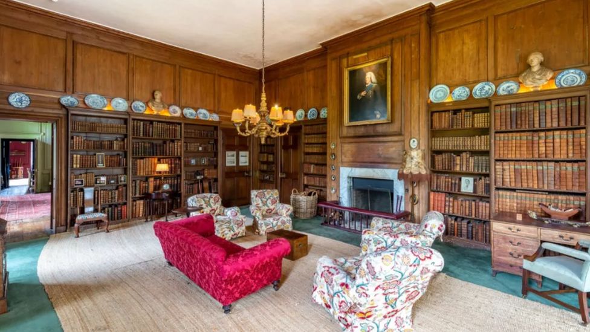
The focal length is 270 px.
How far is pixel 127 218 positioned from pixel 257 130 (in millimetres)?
4006

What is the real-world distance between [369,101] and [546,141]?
292 centimetres

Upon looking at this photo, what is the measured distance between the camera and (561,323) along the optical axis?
2.48 m

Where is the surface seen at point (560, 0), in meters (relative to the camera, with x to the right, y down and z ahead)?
(3.83, -2.38, 3.91)

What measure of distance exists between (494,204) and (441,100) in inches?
76.7

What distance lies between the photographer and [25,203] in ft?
26.9

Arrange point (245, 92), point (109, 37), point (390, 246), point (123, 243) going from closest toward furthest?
1. point (390, 246)
2. point (123, 243)
3. point (109, 37)
4. point (245, 92)

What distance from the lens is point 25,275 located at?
11.4 ft

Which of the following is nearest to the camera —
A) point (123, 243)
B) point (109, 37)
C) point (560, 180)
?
point (560, 180)

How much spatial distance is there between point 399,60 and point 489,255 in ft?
12.2

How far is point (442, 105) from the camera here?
4789 millimetres

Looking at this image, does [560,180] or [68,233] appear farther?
[68,233]

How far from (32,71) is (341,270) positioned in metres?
6.52

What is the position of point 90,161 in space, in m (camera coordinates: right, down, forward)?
(-4.30, -0.10, 5.73)

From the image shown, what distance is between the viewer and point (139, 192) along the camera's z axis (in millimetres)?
6328

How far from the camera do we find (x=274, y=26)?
5.68 m

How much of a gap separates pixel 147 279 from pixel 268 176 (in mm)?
5276

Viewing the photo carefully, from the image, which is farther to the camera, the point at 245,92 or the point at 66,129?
the point at 245,92

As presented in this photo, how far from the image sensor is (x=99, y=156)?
5.84 m

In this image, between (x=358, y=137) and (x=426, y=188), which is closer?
(x=426, y=188)

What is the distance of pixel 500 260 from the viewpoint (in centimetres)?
343

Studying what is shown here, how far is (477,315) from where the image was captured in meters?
2.60

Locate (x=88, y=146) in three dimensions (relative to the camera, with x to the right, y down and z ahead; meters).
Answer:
(-4.29, -0.40, 5.65)
